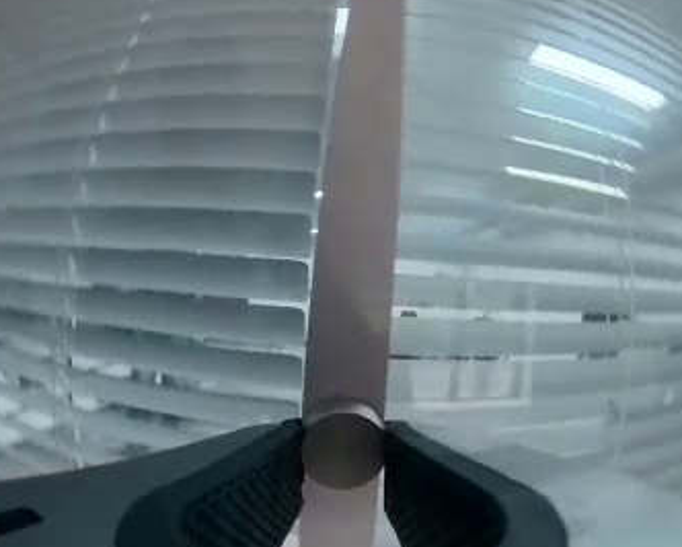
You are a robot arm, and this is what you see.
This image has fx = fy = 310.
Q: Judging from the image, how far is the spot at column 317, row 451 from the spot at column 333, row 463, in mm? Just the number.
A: 8
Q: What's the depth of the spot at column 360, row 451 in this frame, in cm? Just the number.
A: 10.4
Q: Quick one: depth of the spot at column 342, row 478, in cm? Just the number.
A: 10.3
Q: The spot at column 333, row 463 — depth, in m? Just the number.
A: 0.103
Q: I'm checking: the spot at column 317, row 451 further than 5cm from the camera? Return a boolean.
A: True
